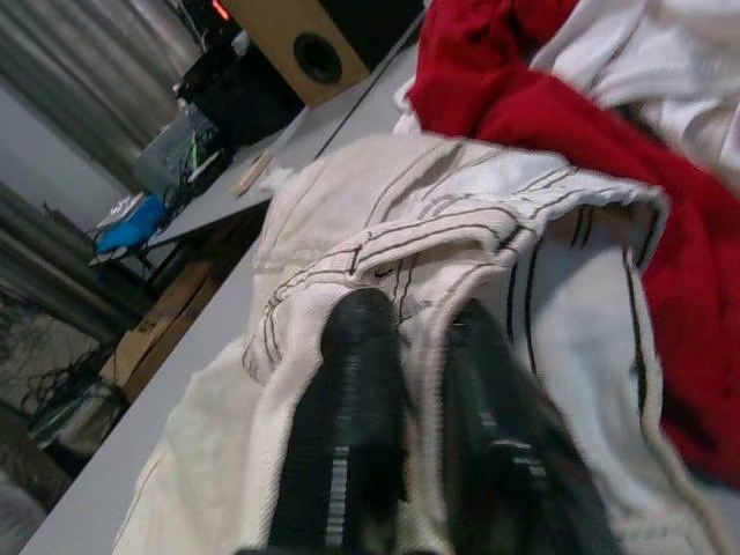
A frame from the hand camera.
Q1. I want to know how far pixel 656,123 is from the camera.
A1. 22.1 cm

Q2. As seen in the photo, which lies farther from the camera: pixel 399,172 or pixel 609,243?
A2. pixel 399,172

Q3. What's the 3D distance pixel 609,243 to pixel 399,172?
A3. 12.6 cm

Q4. Camera-to-pixel 39,495 range?
A4. 106.6 cm

Q5. Work out how far pixel 657,463 is from the camera's viewpoint.
A5. 9.5 cm

Q6. What's the z-distance of pixel 702,60 from the camera?
A6. 20.4 cm

